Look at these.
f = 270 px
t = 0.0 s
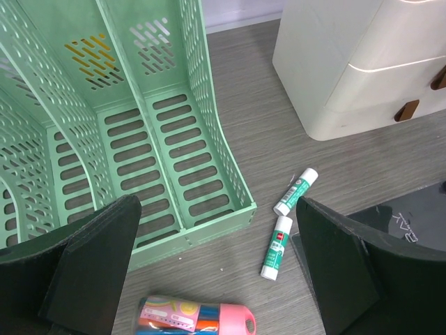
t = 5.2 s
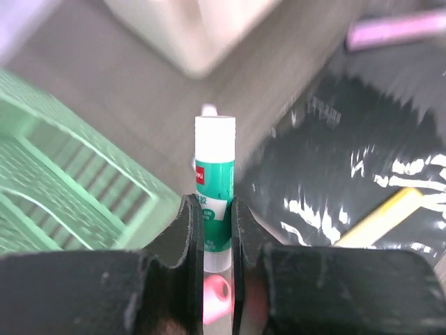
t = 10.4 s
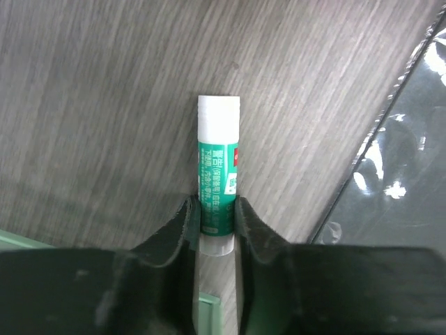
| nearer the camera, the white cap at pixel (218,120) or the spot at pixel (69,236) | The white cap at pixel (218,120) |
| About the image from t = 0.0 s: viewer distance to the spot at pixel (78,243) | 85 mm |
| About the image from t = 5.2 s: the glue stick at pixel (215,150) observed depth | 125 mm |
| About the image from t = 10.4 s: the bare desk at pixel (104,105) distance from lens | 138 mm |
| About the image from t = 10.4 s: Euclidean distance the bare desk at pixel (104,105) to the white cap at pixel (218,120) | 61 mm |
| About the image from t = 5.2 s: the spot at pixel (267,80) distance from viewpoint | 368 mm |
